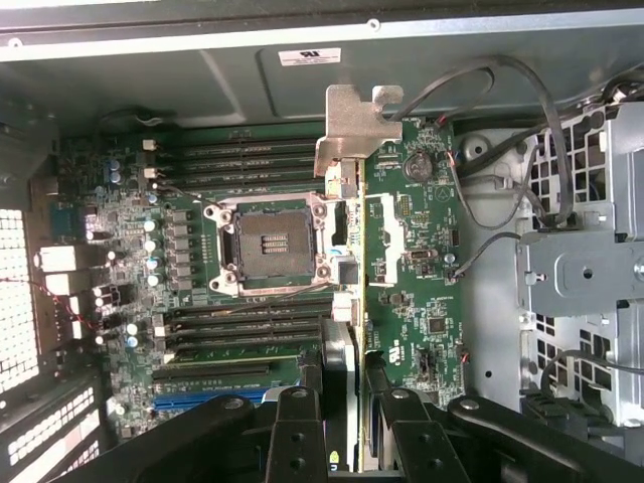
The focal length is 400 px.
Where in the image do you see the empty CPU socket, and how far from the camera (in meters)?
(273,243), 0.303 meters

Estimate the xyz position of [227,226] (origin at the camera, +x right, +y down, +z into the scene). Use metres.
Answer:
(-0.070, -0.015, 0.301)

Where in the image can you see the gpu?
(351,136)

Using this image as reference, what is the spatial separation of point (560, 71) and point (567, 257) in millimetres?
110

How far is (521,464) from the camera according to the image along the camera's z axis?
0.294 feet

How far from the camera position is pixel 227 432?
0.314ft

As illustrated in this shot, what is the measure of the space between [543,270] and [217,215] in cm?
22.2

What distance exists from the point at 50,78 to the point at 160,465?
20.8 centimetres

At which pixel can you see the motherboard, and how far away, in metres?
[423,262], 0.307 metres

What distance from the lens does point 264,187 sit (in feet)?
0.991

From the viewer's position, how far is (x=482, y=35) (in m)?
0.177

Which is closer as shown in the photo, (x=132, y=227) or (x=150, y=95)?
(x=150, y=95)

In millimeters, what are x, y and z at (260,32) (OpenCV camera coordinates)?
(-24, -83, 153)

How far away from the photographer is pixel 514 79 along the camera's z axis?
9.39 inches

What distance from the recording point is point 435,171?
30.6 cm

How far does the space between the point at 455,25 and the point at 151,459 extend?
17.5cm

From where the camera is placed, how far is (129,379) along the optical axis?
307 millimetres

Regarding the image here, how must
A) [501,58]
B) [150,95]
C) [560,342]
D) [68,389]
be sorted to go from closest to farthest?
1. [501,58]
2. [150,95]
3. [68,389]
4. [560,342]

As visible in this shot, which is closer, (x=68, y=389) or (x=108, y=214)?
(x=68, y=389)

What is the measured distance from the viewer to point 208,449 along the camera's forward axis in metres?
0.092

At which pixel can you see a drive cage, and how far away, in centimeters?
(584, 273), 23.2 centimeters
